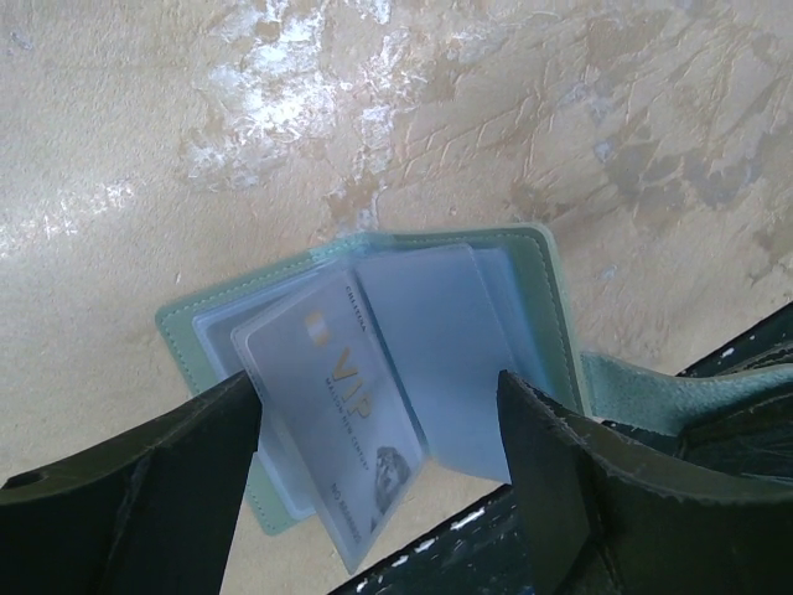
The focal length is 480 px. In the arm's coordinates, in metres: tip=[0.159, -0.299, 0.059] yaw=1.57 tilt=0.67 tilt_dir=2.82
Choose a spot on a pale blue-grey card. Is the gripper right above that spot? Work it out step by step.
Pale blue-grey card: at (347, 397)
Spot straight below the gripper: (363, 356)
Offset right in the picture ≈ -0.007 m
Offset up in the picture ≈ -0.012 m
Picture right, in the arm's axes = (cos(yaw), sin(yaw)) = (cos(1.57), sin(1.57)) = (0.001, 1.000)
Picture up, in the arm's axes = (-sin(yaw), cos(yaw)) = (-1.000, 0.001)
Move = offset right × picture right + offset up × picture up = -0.007 × (0.001, 1.000) + (-0.012) × (-1.000, 0.001) = (0.012, -0.007) m
Target = tip + move = (0.159, -0.299) + (0.012, -0.007) = (0.171, -0.306) m
Distance to move = √(0.012² + (-0.007)²) = 0.014 m
Lined up (within 0.02 m)? 0.014 < 0.02, so yes
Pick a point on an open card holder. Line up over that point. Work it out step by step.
Open card holder: at (552, 298)
Spot straight below the gripper: (363, 356)
Offset right in the picture ≈ 0.042 m
Offset up in the picture ≈ 0.029 m
Picture right, in the arm's axes = (cos(yaw), sin(yaw)) = (cos(1.57), sin(1.57)) = (0.001, 1.000)
Picture up, in the arm's axes = (-sin(yaw), cos(yaw)) = (-1.000, 0.001)
Move = offset right × picture right + offset up × picture up = 0.042 × (0.001, 1.000) + 0.029 × (-1.000, 0.001) = (-0.029, 0.042) m
Target = tip + move = (0.159, -0.299) + (-0.029, 0.042) = (0.130, -0.257) m
Distance to move = √((-0.029)² + 0.042²) = 0.051 m
Lined up before the move (within 0.02 m)? 0.051 ≥ 0.02, so no
